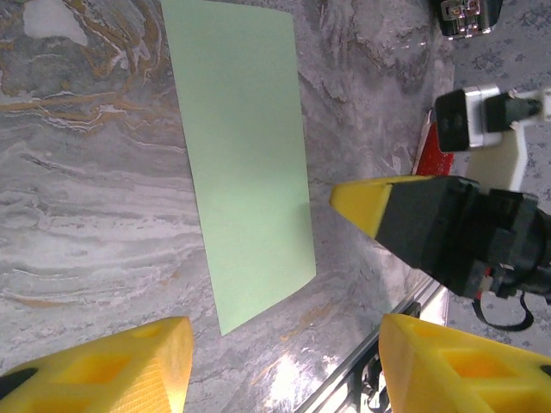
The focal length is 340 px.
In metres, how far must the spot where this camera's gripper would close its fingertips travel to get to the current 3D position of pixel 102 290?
0.106

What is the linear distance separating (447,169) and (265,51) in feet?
1.040

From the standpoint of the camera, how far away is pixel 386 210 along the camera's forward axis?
0.669ft

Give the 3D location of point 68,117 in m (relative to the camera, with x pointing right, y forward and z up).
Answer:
(-0.087, 0.138, 0.037)

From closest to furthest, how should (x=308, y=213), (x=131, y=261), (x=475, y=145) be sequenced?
(x=131, y=261) < (x=475, y=145) < (x=308, y=213)

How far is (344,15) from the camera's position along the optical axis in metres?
0.284

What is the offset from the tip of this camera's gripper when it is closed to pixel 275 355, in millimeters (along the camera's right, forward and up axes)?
(-4, 177, -84)

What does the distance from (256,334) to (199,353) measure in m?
0.051

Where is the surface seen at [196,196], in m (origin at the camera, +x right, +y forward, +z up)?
(-0.047, 0.192, 0.006)

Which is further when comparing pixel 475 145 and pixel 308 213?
pixel 308 213

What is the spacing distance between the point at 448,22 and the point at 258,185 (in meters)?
0.380

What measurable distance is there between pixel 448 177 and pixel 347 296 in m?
0.188

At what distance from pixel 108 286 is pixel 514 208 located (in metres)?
0.215

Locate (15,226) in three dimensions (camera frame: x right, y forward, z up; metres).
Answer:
(-0.102, 0.129, -0.008)

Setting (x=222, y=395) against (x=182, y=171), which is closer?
(x=182, y=171)

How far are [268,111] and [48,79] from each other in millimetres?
128

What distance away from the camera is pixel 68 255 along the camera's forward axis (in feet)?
0.473

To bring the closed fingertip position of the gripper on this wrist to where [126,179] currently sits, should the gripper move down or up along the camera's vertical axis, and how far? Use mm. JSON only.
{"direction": "up", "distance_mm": 48}

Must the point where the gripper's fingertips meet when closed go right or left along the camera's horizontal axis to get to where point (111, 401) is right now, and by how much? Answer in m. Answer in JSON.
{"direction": "left", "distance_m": 0.029}

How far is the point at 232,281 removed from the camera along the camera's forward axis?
0.222 m

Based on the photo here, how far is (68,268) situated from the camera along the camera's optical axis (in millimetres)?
145

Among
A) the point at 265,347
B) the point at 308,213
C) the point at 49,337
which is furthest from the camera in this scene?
the point at 308,213

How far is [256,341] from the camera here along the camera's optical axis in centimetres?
24.8

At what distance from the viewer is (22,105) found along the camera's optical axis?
12.6cm

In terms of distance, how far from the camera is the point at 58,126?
0.135 metres

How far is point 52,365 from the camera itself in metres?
0.066

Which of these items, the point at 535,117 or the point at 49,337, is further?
the point at 535,117
